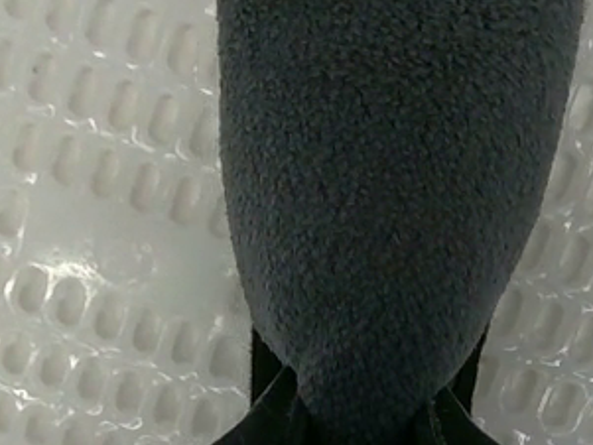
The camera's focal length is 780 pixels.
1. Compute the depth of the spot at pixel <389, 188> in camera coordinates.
10.6cm.
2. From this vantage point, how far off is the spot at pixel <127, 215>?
17.9cm.
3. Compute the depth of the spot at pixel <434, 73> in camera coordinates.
10.2cm.
